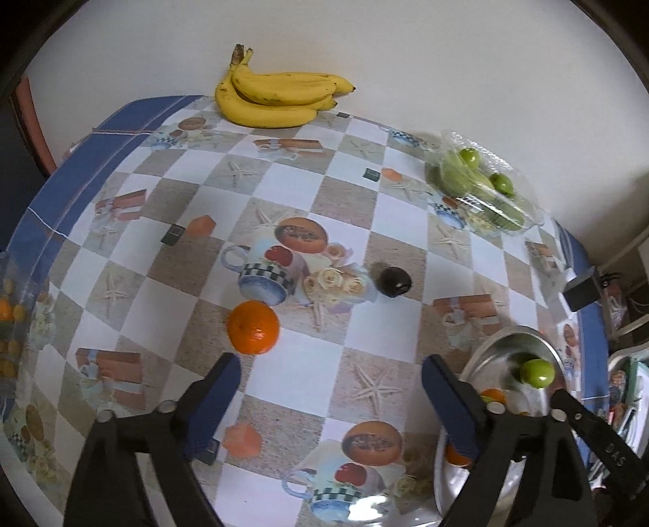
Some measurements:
**Question:** Work out which of the orange at (x=253, y=324) and the dark fruit at (x=395, y=282) is closer to the camera.
**Answer:** the orange

**Question:** will need to grip the dark fruit at (x=395, y=282), how wide is it
**Answer:** ~2.9cm

**Question:** Give me the direct distance from the dark fruit at (x=395, y=282) to the orange at (x=253, y=324).
**Answer:** ~12.3cm

